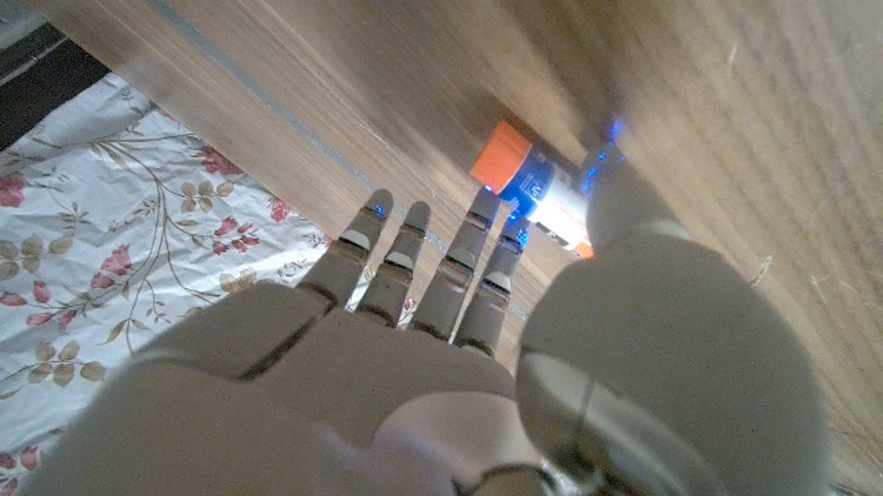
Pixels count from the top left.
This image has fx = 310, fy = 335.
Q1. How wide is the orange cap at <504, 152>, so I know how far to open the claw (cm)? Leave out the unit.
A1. 1.6

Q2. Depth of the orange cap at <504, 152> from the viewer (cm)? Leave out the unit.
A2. 13.0

